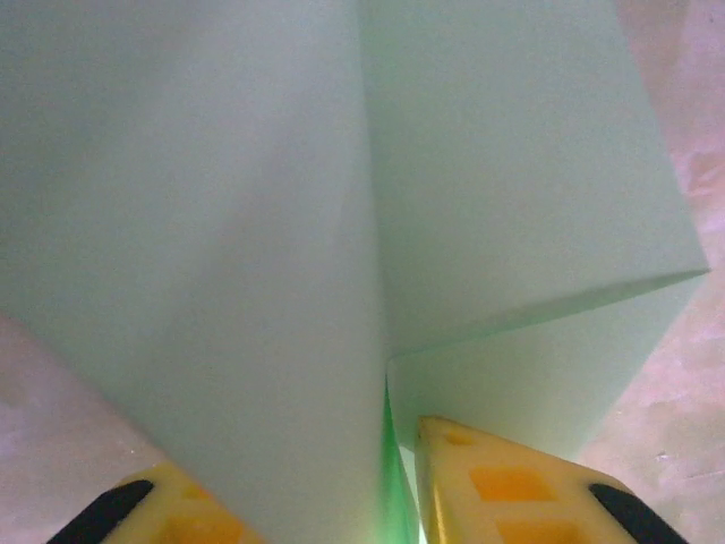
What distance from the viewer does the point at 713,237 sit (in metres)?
0.101

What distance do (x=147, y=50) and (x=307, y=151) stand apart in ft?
0.092

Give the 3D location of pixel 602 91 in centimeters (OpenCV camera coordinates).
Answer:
(4.5, -3.4, 8.3)

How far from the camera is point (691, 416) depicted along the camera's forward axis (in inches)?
4.73

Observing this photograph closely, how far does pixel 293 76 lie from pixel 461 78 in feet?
0.094

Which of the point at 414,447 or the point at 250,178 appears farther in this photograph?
the point at 414,447

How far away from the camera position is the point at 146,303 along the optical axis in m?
0.081

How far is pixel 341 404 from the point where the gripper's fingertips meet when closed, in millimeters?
7

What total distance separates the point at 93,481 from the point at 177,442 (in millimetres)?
16

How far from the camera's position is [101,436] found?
0.271 ft

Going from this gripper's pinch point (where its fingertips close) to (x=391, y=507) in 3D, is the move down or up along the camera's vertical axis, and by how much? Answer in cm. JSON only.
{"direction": "down", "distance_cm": 2.5}

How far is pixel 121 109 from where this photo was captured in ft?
0.228

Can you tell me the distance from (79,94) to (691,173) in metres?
0.117

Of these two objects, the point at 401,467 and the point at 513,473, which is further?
the point at 401,467

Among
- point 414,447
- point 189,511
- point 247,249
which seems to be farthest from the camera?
point 414,447

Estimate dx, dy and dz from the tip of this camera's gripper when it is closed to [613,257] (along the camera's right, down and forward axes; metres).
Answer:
(0.054, -0.033, 0.001)

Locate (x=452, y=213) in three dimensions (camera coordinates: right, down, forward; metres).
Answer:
(0.017, -0.011, 0.084)

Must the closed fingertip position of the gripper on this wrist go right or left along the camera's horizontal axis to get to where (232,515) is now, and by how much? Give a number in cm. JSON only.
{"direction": "left", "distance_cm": 1.8}

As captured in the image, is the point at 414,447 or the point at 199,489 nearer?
the point at 199,489

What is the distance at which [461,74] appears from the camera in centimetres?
7.6

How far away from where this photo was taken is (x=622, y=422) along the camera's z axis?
114 millimetres

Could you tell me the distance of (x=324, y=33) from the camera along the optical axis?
0.070 m

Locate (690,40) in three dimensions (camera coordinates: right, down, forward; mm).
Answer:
(62, -44, 84)

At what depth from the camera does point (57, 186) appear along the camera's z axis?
0.238 feet

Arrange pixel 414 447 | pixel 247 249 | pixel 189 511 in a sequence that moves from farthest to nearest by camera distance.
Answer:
pixel 414 447 > pixel 247 249 > pixel 189 511

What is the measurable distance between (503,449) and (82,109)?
0.287 feet

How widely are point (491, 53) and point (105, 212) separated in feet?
0.234
